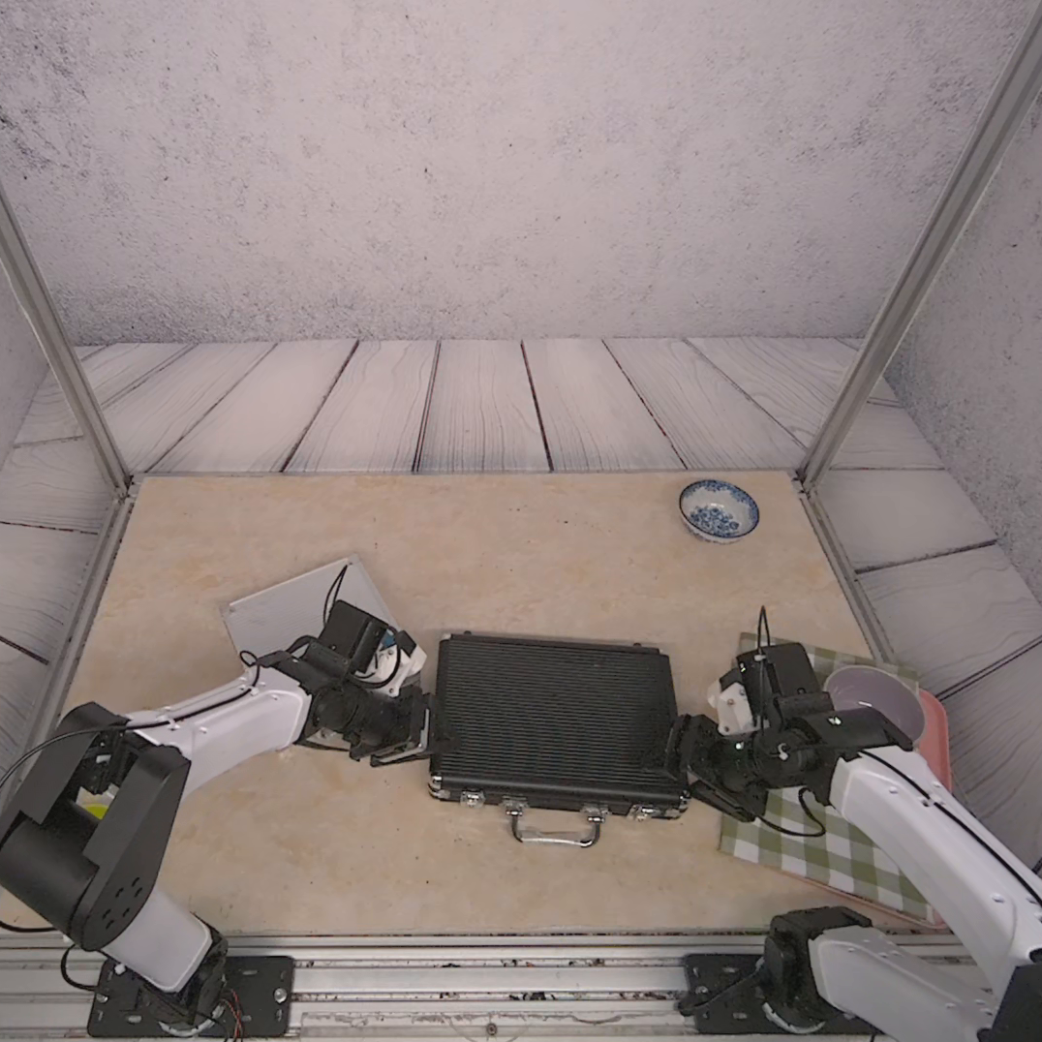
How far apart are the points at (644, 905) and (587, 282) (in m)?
0.783
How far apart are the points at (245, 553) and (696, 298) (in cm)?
76.2
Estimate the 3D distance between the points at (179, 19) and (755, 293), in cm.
79.2
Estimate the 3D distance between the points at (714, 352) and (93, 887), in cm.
102.6
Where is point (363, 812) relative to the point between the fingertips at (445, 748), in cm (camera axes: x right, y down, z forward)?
-9.8, 8.3, 2.2
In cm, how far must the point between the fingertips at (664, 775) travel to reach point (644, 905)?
14.1
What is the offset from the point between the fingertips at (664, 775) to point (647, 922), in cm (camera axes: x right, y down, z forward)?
-3.3, 14.5, -4.3
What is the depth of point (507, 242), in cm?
96.7
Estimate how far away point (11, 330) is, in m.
0.975
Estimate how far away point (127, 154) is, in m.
0.876
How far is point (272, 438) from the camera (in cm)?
122.7
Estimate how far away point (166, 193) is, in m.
0.914
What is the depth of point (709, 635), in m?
1.030
